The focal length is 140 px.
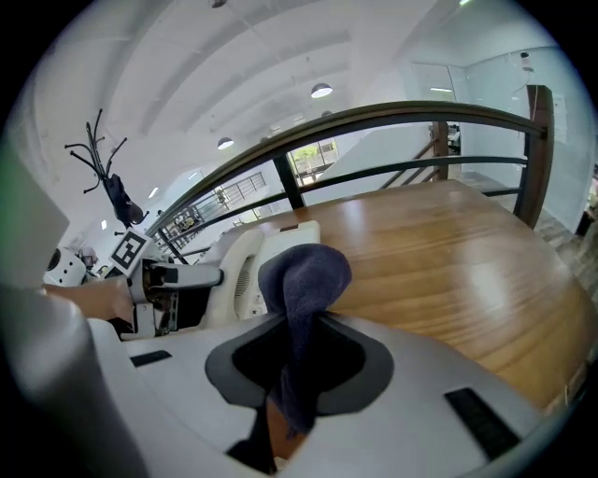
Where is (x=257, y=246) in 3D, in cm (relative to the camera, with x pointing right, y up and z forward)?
(-7.6, -0.7, 24.9)

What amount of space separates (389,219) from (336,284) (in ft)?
0.900

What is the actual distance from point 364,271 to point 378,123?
540 mm

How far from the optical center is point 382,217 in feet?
1.022

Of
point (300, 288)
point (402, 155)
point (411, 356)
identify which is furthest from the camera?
point (402, 155)

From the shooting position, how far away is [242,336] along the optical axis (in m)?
0.064

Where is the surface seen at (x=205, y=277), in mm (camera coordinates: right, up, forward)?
(-120, -44, 158)

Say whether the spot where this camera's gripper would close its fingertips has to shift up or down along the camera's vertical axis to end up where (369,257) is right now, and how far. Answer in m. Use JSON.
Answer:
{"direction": "up", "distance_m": 0.029}

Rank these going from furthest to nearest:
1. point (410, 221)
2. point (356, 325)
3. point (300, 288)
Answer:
1. point (410, 221)
2. point (300, 288)
3. point (356, 325)

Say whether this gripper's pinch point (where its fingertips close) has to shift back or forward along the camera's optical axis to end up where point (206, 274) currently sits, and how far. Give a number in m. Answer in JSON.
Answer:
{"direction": "forward", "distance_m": 0.054}

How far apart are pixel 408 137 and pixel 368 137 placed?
667 mm

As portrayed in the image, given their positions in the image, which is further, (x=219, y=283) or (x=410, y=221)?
(x=410, y=221)

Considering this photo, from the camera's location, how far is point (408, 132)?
4.875 feet

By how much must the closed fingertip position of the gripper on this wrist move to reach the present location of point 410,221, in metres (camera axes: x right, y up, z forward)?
(0.251, 0.100, 0.156)

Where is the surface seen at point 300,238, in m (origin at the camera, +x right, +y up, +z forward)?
(0.001, 0.007, 0.226)

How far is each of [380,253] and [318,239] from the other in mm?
115

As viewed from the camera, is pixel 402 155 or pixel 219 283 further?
pixel 402 155

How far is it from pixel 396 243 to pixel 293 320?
23.4cm

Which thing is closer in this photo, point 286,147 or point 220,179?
point 286,147

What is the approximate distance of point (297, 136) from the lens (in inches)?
17.89

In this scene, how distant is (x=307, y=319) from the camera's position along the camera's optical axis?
9.1 cm

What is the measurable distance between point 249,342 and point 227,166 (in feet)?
2.376

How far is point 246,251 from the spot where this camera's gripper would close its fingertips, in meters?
0.154

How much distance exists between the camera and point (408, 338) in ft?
0.177

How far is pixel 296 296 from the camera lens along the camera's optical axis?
9.7cm

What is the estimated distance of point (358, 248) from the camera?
0.835 ft

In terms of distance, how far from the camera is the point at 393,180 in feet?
5.803
